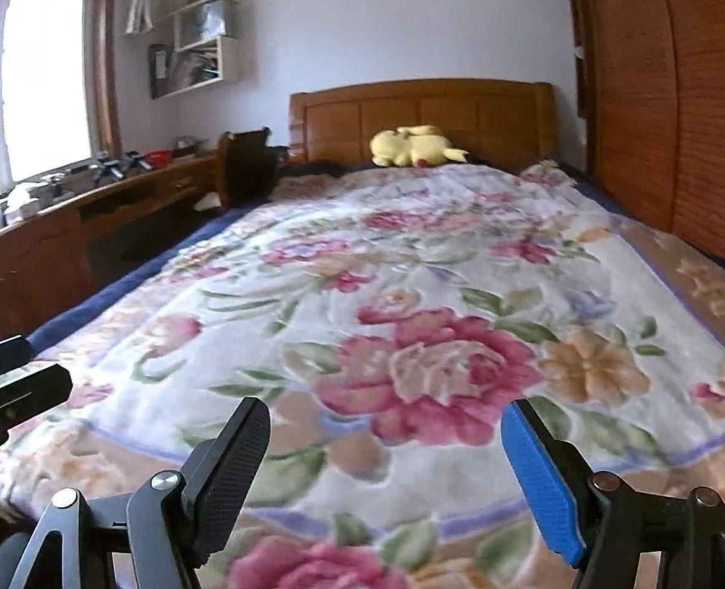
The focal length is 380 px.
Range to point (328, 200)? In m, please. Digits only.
1.439
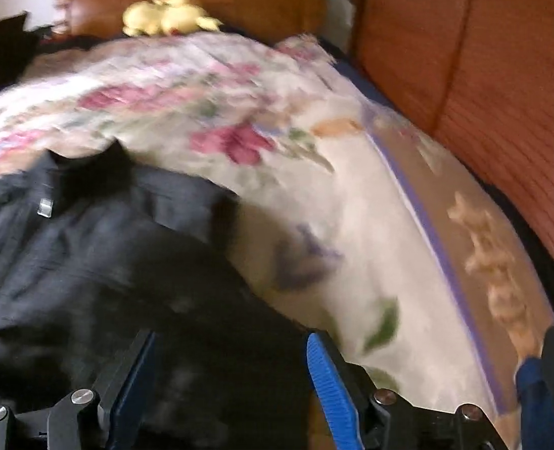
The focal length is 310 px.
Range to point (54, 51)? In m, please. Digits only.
1.107
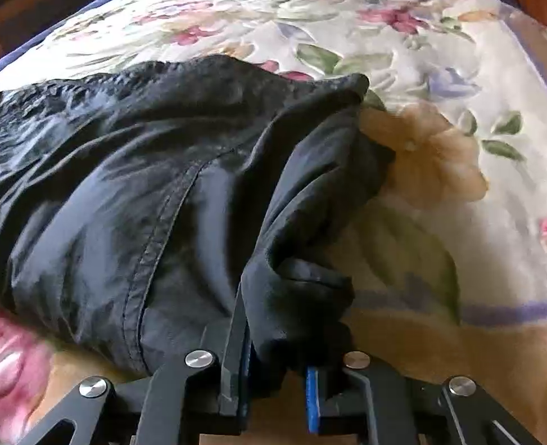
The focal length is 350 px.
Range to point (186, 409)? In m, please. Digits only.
0.064
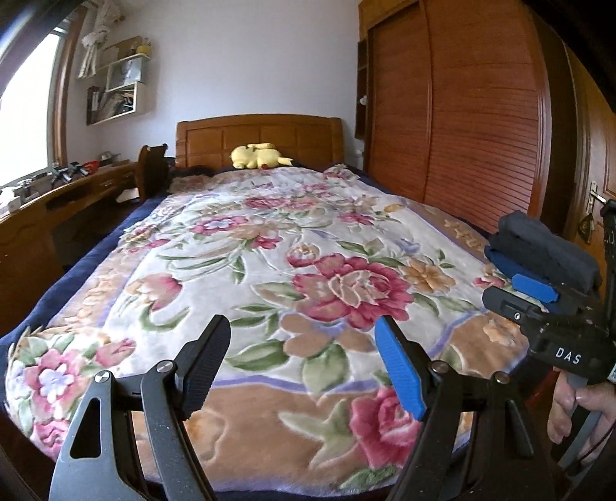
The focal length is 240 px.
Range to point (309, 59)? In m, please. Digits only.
1.514
